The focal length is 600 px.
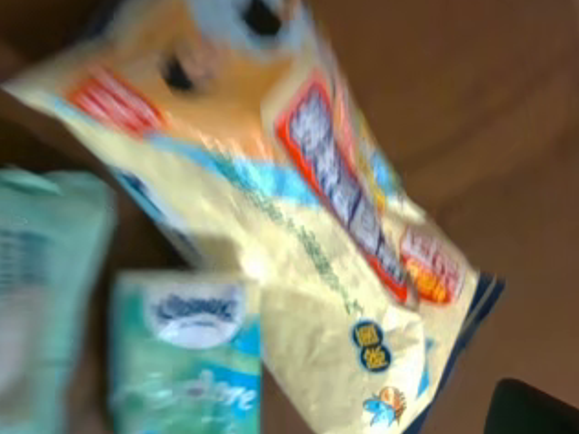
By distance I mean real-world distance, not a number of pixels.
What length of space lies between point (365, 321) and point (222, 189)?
81mm

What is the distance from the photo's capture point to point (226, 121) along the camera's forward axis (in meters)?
0.196

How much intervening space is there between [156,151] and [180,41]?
0.122 ft

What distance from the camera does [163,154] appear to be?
19.4cm

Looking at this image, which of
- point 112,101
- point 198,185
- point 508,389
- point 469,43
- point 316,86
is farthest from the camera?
point 469,43

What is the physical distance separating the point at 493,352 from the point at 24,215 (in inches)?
11.18

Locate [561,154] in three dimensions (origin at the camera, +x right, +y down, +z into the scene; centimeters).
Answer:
(16.1, -3.8, 40.1)

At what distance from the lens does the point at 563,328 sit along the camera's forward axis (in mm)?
406

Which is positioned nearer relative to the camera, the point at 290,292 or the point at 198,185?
the point at 198,185

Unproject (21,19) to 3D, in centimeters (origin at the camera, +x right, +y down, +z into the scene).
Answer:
(-9.8, -7.4, 20.6)

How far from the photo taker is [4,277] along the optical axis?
178 mm

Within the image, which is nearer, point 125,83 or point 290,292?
point 125,83

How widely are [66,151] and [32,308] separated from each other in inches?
2.56

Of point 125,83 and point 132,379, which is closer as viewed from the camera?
point 125,83

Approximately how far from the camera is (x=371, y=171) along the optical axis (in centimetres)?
25.9

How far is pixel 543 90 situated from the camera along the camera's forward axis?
0.389 m

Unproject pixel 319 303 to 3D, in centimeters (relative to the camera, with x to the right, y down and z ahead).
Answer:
(1.1, 3.3, 23.5)

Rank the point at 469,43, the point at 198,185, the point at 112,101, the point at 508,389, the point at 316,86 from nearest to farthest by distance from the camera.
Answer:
the point at 508,389, the point at 112,101, the point at 198,185, the point at 316,86, the point at 469,43

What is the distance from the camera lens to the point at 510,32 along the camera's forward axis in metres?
0.370

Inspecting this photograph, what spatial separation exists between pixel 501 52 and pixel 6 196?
0.958ft

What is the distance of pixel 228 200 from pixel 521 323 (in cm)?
24.2

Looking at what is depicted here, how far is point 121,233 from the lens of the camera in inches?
9.09

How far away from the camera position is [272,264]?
0.738ft
